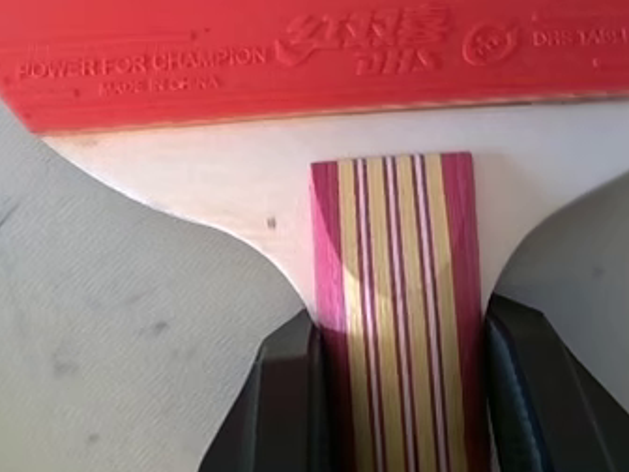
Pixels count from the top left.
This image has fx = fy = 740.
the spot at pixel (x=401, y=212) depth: 4.6 inches
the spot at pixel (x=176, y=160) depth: 4.9 inches
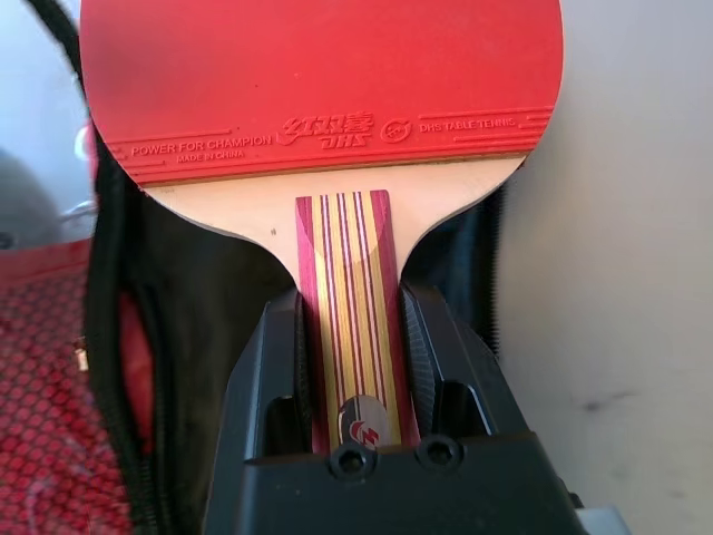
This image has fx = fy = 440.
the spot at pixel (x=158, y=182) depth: 4.9 inches
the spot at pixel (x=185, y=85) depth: 4.8 inches
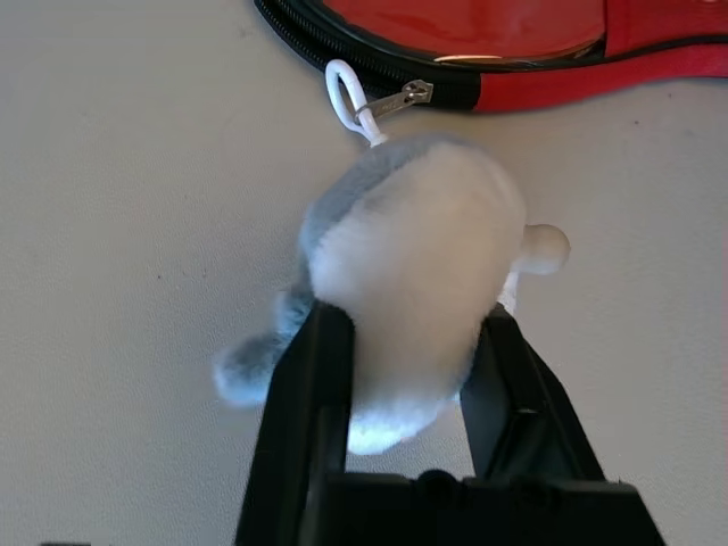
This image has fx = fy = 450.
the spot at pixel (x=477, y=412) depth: 4.0 inches
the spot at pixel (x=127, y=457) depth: 5.4 inches
